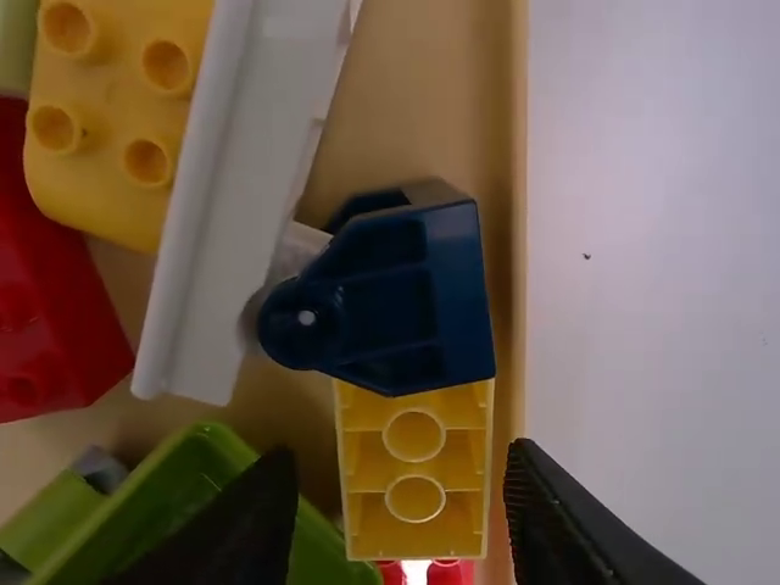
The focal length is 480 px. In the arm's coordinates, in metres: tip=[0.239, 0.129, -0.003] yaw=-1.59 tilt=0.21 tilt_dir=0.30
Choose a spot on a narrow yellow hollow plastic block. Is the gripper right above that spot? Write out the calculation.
Narrow yellow hollow plastic block: pixel (416, 469)
Going straight down, the gripper lands at: (404, 455)
Error right in the picture ~ 0.002 m
Error up in the picture ~ -0.005 m
Picture right, in the arm's axes = (cos(yaw), sin(yaw)) = (cos(-1.59), sin(-1.59)) = (-0.019, -1.000)
Picture up, in the arm's axes = (-sin(yaw), cos(yaw)) = (1.000, -0.019)
Move = error right * picture right + error up * picture up = 0.002 * (-0.019, -1.000) + (-0.005) * (1.000, -0.019) = (-0.005, -0.002) m
Target = tip + move = (0.239, 0.129) + (-0.005, -0.002) = (0.234, 0.127) m
Length of the move = sqrt((-0.005)**2 + (-0.002)**2) = 0.005 m
Lined up (within 0.02 m)? 0.005 < 0.02, so yes
